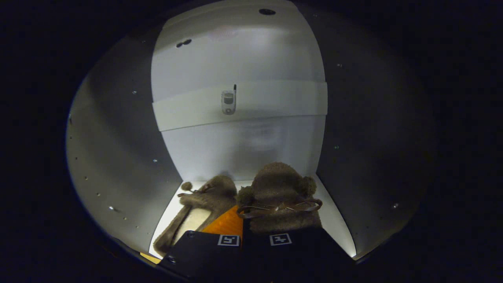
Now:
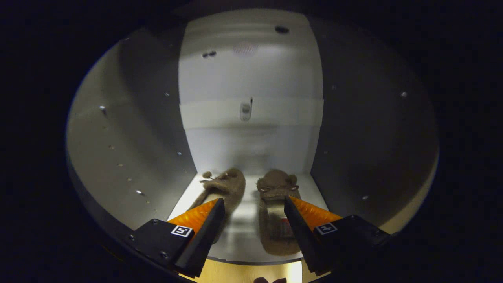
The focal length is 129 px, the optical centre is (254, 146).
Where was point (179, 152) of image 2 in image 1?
[155, 159]
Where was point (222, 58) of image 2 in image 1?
[198, 45]
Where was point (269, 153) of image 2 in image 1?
[265, 153]
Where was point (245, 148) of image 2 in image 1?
[234, 149]
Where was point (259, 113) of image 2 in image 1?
[247, 102]
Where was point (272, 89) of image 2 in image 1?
[261, 72]
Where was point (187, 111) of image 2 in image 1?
[161, 109]
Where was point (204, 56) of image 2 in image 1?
[178, 45]
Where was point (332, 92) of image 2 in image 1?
[336, 72]
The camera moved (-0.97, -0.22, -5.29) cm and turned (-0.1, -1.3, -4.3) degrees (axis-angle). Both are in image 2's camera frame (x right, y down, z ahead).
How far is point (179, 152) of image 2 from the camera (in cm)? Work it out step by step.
In image 1: (155, 159)
Lens distortion: too large to triangulate
Depth ≈ 22.8 cm
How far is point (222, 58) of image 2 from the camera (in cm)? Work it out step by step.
In image 1: (198, 45)
Lens distortion: too large to triangulate
Depth ≈ 17.4 cm
